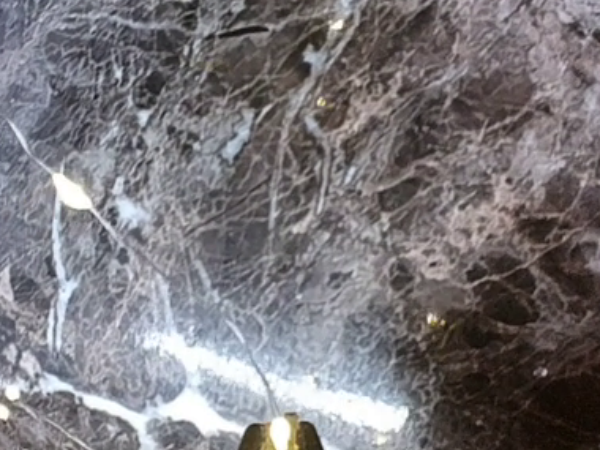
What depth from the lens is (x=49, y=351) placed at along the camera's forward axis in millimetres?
189

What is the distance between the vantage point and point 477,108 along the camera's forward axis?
122 millimetres

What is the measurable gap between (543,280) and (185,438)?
115mm

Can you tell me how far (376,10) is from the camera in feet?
0.435

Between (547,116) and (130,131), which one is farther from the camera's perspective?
(130,131)

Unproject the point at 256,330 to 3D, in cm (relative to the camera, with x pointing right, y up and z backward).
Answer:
(-1.2, -3.0, -14.9)

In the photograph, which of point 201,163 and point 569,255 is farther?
point 201,163

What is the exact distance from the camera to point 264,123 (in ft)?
0.483

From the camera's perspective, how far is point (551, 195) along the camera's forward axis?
0.377 feet

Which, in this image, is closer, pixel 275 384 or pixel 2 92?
pixel 275 384

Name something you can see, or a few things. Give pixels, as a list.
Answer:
- light string (71,193)

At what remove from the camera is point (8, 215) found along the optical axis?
20.0cm

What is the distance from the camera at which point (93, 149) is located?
6.96 inches

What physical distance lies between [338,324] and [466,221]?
0.042 m

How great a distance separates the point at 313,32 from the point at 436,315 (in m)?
0.081

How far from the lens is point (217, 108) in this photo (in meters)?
0.154

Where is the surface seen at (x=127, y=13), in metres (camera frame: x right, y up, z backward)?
(-0.060, 0.073, -0.171)

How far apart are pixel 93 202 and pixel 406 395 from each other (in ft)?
0.391
